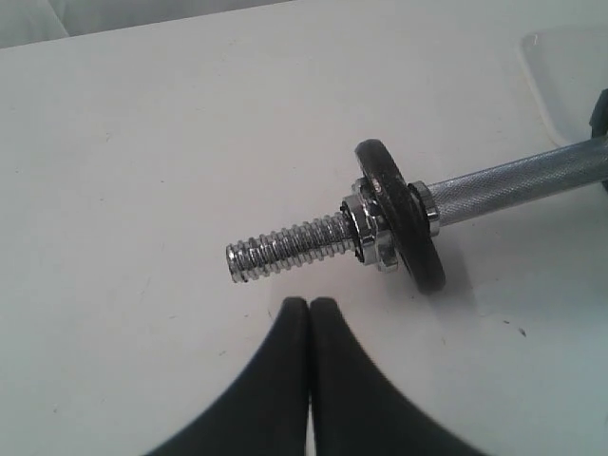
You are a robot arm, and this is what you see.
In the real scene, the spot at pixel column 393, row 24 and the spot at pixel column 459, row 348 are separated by 41.1 centimetres, point to point.
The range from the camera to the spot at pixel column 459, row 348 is 25.0 centimetres.
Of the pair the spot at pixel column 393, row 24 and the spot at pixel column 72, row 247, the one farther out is the spot at pixel column 393, row 24.
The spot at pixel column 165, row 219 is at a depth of 36.3 centimetres.
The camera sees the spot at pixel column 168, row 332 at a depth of 28.9 centimetres.
